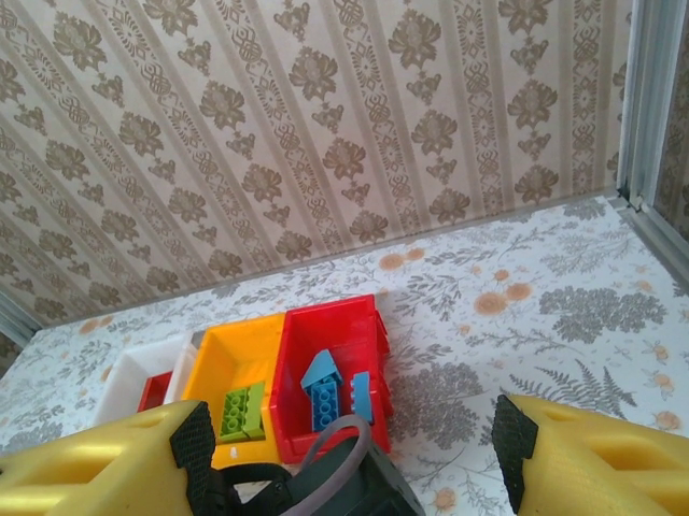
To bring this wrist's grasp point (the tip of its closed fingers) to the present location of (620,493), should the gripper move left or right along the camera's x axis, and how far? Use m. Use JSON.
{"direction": "right", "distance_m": 0.035}

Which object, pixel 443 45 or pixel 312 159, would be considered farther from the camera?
pixel 312 159

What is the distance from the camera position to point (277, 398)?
453 millimetres

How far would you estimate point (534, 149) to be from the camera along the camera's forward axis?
25.25 inches

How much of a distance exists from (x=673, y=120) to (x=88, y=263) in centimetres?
98.4

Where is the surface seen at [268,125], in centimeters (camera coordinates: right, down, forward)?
(-11.7, -19.7, 62.4)

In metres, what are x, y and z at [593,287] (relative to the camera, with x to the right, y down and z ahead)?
(0.311, 0.038, 0.526)

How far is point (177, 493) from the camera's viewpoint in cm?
7.5

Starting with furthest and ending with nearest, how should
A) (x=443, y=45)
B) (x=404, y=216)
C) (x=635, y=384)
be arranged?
(x=404, y=216), (x=443, y=45), (x=635, y=384)

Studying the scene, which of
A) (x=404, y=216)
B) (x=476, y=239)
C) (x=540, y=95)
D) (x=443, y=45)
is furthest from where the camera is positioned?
(x=404, y=216)

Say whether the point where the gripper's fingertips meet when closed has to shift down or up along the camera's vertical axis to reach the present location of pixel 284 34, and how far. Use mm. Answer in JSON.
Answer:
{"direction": "up", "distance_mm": 327}

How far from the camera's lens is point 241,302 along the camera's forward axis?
72.9cm

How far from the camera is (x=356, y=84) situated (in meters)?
0.584

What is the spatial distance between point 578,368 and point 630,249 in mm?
203

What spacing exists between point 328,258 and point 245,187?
0.192 metres

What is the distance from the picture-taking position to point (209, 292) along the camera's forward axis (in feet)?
2.557

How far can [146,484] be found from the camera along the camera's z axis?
2.55 inches

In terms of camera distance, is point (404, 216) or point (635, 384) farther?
point (404, 216)

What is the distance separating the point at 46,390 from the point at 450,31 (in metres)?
0.854

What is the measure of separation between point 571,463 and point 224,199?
69.9 centimetres

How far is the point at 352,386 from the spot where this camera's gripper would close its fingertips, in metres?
0.419

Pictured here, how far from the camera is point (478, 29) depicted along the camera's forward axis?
537mm

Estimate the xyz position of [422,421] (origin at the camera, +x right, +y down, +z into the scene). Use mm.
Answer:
(83, 183, 467)

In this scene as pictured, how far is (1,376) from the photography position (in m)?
0.829

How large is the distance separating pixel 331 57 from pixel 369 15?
71mm

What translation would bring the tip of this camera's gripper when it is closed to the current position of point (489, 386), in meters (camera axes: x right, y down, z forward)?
(0.159, 0.110, 0.379)

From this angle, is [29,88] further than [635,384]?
Yes
